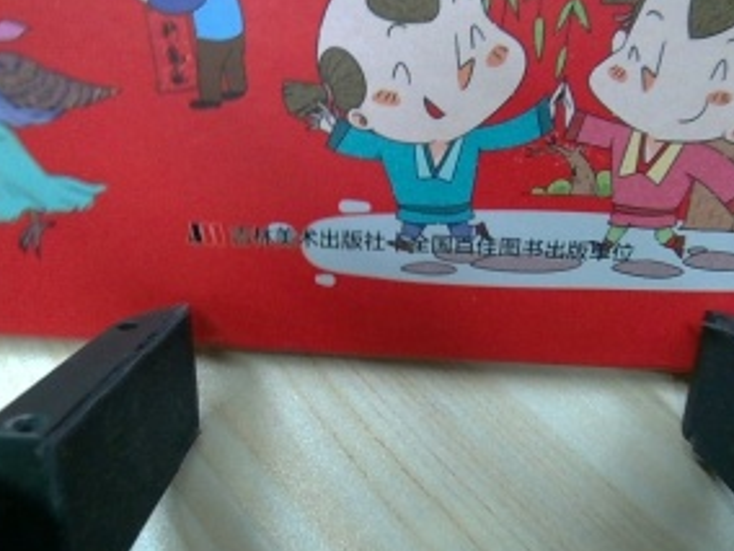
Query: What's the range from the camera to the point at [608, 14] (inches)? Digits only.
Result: 2.8
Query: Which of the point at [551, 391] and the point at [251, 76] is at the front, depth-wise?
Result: point at [251, 76]
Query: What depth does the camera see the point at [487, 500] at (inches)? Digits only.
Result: 3.6
